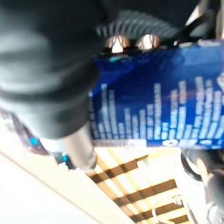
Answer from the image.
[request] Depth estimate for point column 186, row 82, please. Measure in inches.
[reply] 3.3 inches.
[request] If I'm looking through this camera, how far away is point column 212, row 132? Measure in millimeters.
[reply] 79 millimeters.
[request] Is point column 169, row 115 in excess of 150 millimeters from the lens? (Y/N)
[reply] N.
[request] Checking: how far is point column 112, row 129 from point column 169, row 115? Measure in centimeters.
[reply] 3.6 centimeters.
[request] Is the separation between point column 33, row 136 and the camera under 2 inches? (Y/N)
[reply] N.
